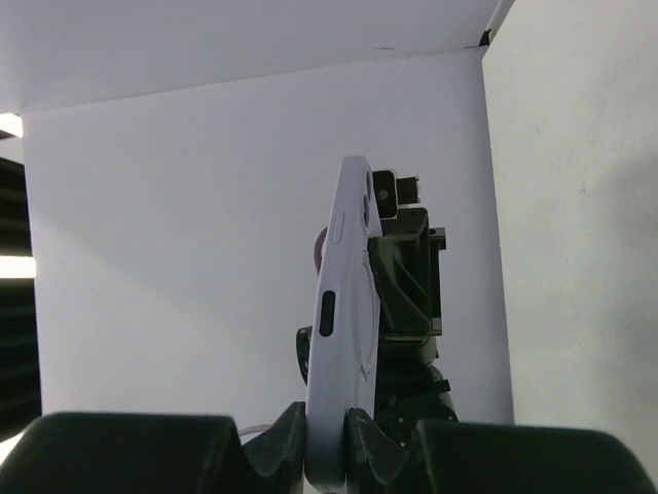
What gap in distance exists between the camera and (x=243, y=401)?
2.379 feet

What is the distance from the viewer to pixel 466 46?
2.374ft

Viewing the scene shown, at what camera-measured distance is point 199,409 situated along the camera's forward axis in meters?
0.745

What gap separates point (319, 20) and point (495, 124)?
333mm

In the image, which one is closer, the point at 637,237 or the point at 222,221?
the point at 637,237

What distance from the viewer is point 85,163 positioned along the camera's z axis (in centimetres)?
76.6

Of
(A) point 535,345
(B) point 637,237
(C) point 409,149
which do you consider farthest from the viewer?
(C) point 409,149

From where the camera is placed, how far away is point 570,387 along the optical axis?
1.519ft

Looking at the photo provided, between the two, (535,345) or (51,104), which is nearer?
(535,345)

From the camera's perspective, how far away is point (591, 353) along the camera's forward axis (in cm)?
40.9

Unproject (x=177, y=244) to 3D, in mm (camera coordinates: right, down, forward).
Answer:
(-276, -2, 747)

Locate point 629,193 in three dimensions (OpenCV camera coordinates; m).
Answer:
(0.252, -0.043, 0.333)

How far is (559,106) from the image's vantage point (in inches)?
17.50

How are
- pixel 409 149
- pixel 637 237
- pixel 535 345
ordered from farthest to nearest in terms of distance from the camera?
pixel 409 149 → pixel 535 345 → pixel 637 237

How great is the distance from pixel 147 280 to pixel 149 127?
0.945 feet

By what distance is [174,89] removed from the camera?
0.759 m

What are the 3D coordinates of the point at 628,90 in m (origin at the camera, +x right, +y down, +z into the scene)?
(0.246, -0.127, 0.326)

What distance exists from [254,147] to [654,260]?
61.4 cm

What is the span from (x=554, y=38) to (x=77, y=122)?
2.625ft

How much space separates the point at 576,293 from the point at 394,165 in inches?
14.78

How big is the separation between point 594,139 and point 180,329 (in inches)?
27.14

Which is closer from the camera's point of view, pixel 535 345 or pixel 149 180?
pixel 535 345

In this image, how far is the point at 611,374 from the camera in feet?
1.240
